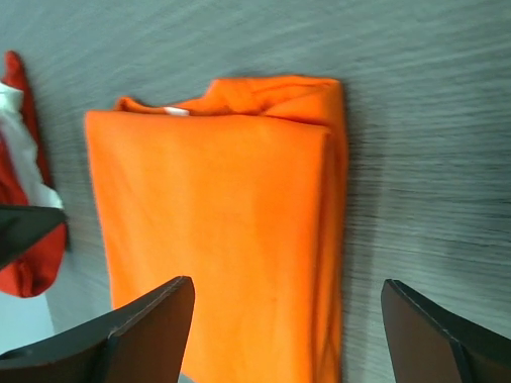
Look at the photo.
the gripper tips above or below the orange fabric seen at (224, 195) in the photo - below
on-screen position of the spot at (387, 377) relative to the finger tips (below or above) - below
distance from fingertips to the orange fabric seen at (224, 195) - 0.085 m
